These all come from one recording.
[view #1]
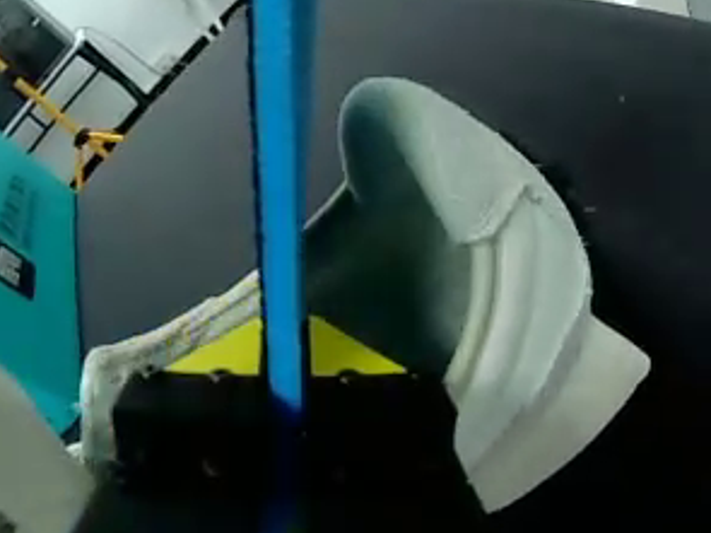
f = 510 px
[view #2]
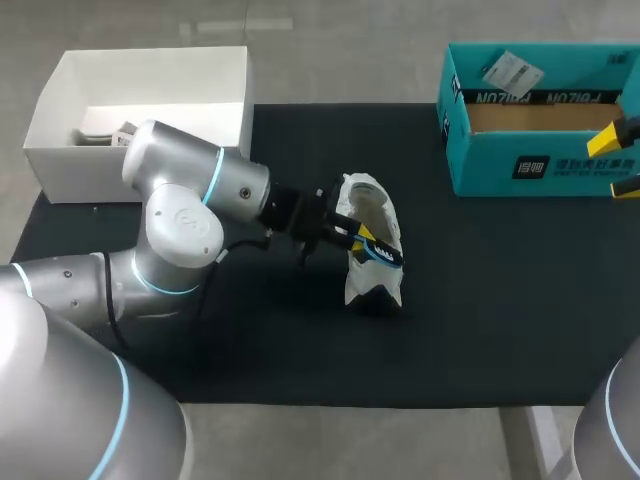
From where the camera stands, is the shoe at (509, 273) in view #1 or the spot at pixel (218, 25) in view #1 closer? the shoe at (509, 273) in view #1
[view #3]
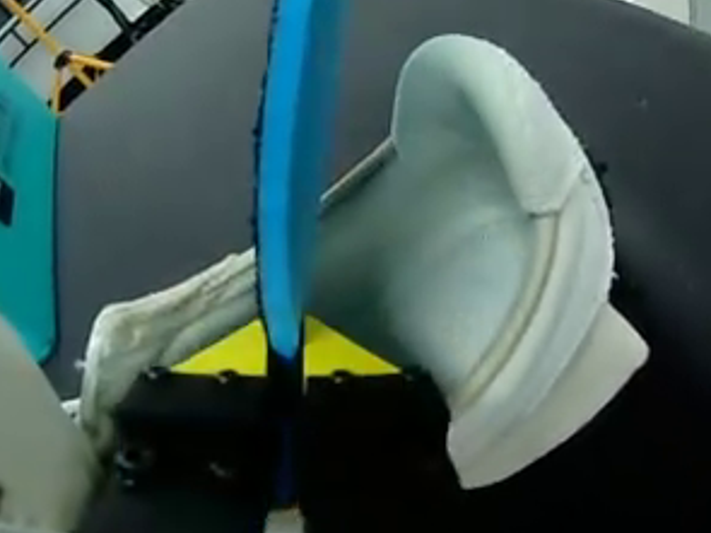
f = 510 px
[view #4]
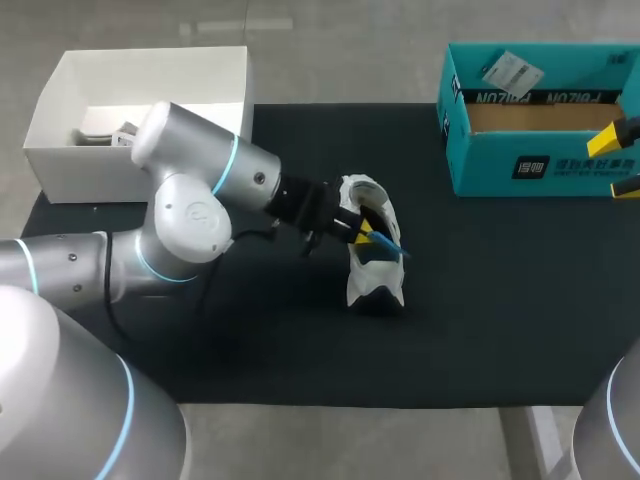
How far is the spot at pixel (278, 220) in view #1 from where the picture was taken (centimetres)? 8.3 centimetres
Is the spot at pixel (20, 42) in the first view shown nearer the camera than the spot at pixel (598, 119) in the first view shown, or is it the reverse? the spot at pixel (598, 119) in the first view shown
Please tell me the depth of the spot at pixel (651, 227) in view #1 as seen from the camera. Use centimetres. 17.0 centimetres
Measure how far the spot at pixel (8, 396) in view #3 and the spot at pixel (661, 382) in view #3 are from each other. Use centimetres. 19.5 centimetres
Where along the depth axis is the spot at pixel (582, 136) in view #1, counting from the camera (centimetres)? 20.8 centimetres
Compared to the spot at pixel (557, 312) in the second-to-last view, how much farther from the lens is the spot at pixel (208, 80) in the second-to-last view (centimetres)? 29.3 centimetres
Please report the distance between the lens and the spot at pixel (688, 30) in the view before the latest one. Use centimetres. 20.4 centimetres
